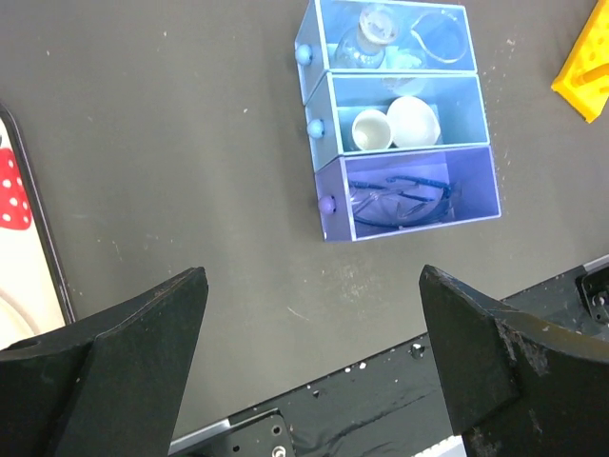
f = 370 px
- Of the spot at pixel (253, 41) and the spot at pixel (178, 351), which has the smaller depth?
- The spot at pixel (178, 351).
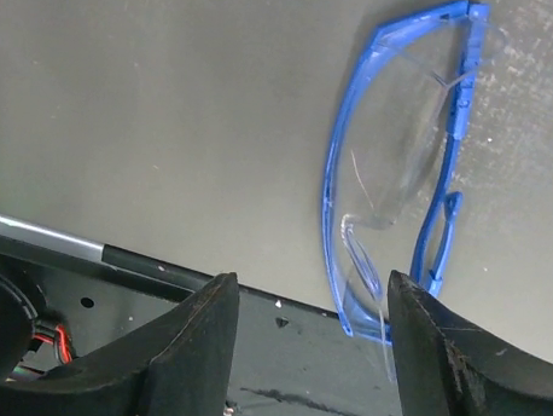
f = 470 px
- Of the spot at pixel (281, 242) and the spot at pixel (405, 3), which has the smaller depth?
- The spot at pixel (405, 3).
